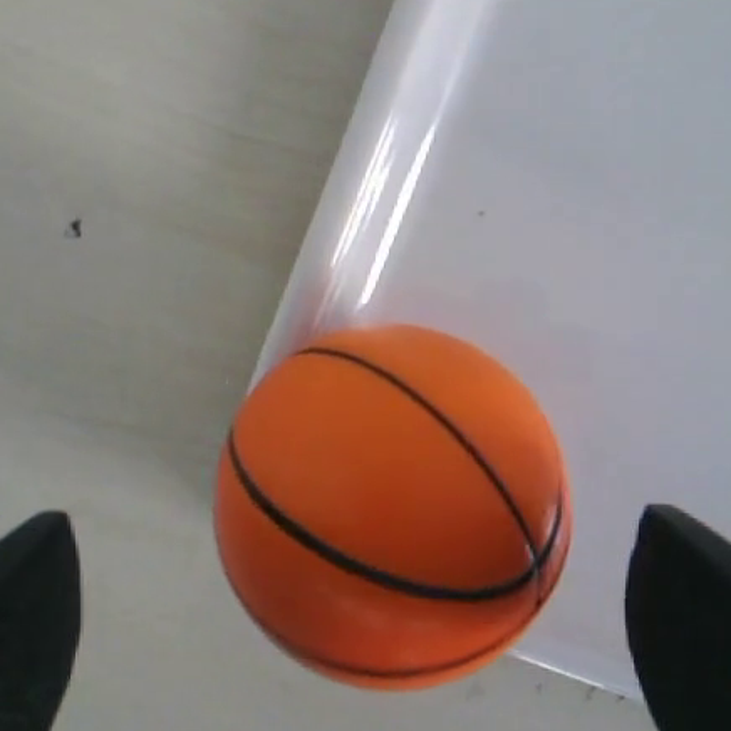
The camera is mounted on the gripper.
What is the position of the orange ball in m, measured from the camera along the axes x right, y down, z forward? (0.005, 0.023, 0.115)
